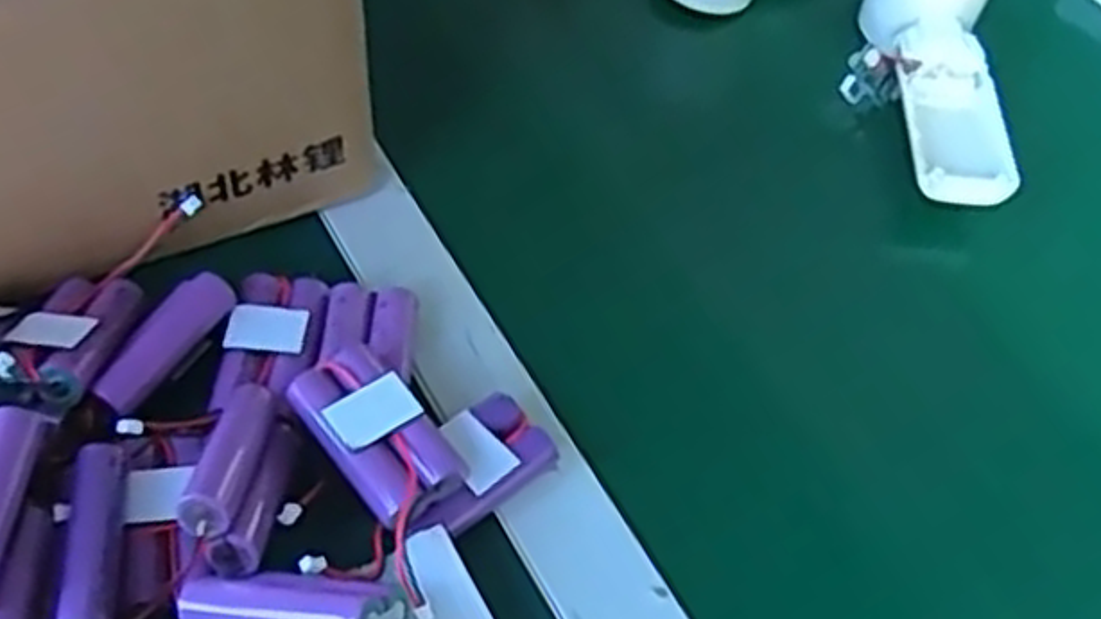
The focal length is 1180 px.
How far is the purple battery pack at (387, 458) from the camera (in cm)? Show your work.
Opposite edges: (323, 358), (432, 501)
Real span ~ 6.4 cm
Span in the image = sqrt((432 - 323)**2 + (501 - 358)**2) = 180 px
Depth = focal length * real span / span in the image = 1180 * 6.4 / 180 = 42.0 cm
